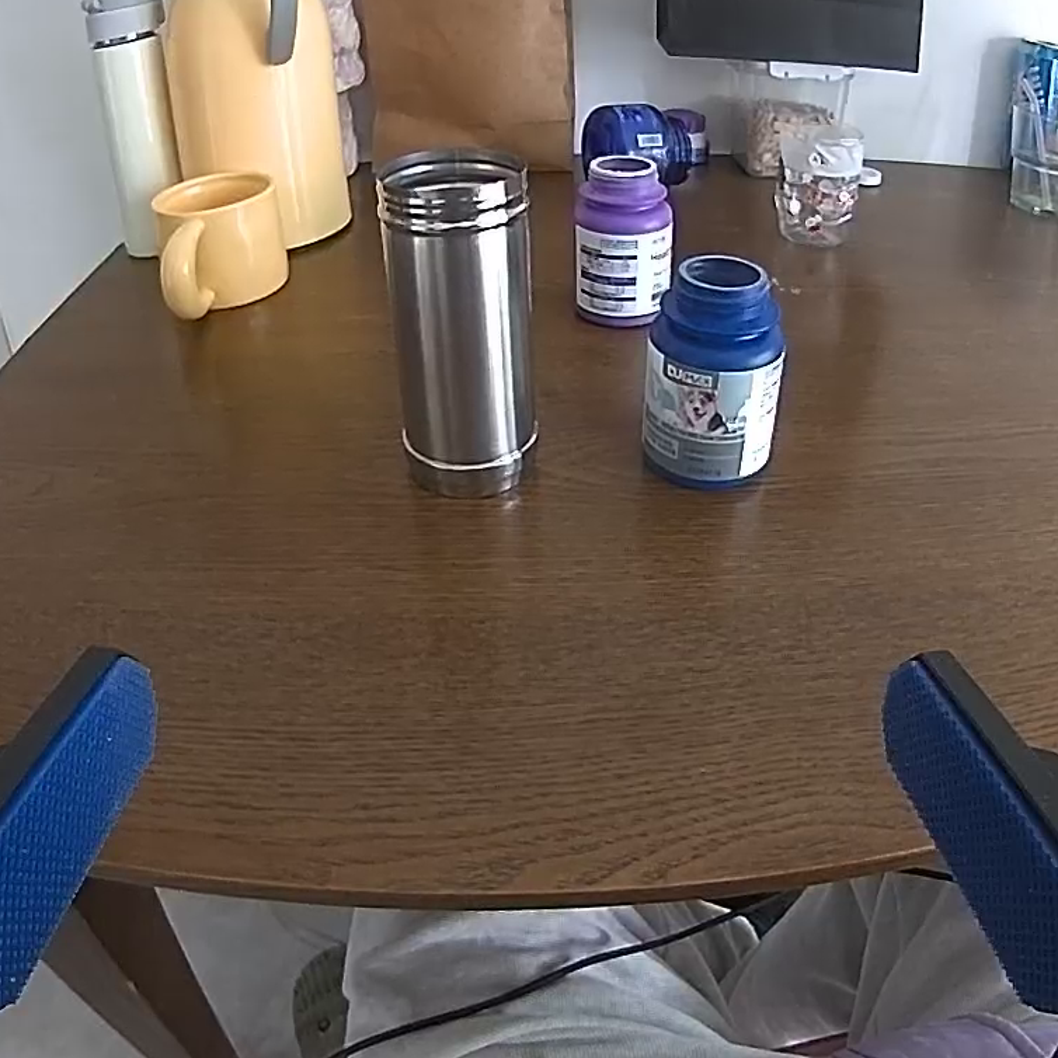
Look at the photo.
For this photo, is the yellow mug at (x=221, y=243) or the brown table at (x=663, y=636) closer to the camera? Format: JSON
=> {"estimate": "brown table"}
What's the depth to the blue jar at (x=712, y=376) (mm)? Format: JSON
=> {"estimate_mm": 366}
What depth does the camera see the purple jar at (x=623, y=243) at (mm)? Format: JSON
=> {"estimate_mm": 514}
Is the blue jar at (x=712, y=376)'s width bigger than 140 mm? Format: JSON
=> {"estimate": false}
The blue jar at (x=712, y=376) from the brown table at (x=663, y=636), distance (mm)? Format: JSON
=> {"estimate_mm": 113}
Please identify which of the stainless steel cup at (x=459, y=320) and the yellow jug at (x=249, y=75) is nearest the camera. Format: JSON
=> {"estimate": "stainless steel cup"}
